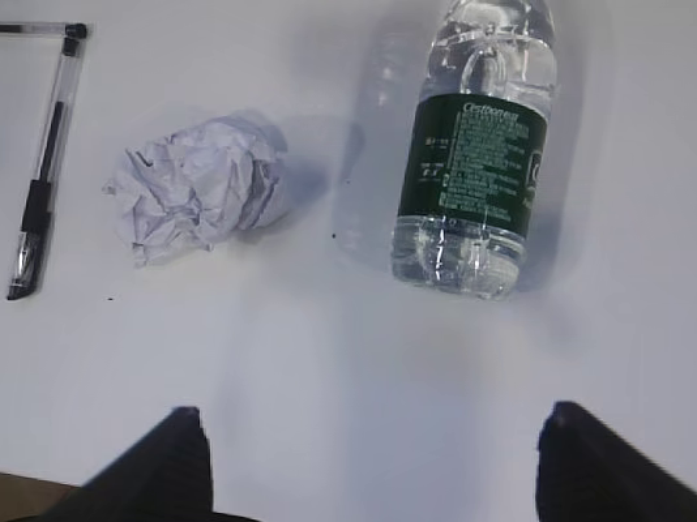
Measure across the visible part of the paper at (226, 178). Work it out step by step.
Actual span ≈ 9.0 cm
Edge pixels: (121, 215), (287, 157)
Apparent span = √((287 - 121)² + (215 - 157)²) = 176 px
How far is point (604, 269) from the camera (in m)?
0.311
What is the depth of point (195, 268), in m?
0.348
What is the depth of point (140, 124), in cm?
36.0
